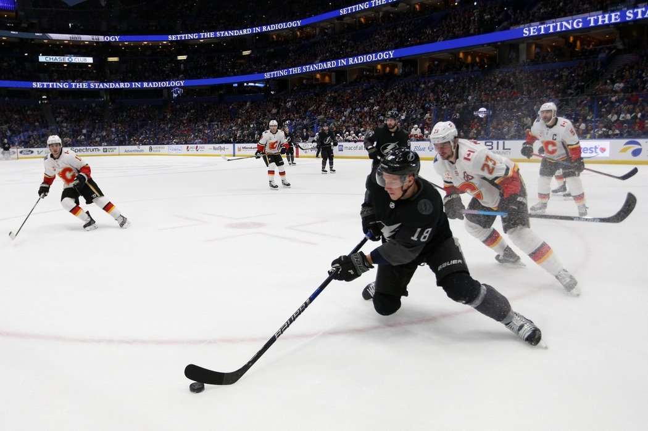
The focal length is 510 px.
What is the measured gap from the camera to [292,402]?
2092mm

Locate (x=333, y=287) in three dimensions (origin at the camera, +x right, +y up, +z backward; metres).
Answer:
(0.07, -0.51, -3.64)

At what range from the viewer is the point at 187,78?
37.2 m

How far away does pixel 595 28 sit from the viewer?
18.4 meters

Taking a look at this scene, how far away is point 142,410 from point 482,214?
2.76 meters

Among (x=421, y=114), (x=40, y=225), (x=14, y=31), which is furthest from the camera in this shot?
(x=14, y=31)

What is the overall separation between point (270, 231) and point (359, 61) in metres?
22.7

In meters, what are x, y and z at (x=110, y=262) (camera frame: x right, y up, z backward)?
(-1.88, -0.42, -4.48)

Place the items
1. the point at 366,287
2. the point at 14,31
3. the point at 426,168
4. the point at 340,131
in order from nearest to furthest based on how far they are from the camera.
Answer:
the point at 366,287, the point at 426,168, the point at 340,131, the point at 14,31

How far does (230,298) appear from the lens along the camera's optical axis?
3436 millimetres

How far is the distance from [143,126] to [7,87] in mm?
10114

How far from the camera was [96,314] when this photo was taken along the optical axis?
318cm

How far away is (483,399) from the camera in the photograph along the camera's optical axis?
2074mm

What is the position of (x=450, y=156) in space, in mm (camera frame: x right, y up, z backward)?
(890, 418, -3604)

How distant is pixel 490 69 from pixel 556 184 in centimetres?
1443

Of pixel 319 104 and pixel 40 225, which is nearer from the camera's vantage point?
pixel 40 225

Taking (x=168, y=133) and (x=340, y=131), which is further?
(x=168, y=133)

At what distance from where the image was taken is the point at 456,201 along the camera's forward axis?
382 cm

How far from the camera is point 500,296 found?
8.63 ft

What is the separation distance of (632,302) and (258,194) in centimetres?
676

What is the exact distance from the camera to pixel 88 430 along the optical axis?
75.2 inches

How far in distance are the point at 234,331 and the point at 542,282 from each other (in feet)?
7.25

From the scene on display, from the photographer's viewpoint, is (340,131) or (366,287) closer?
(366,287)
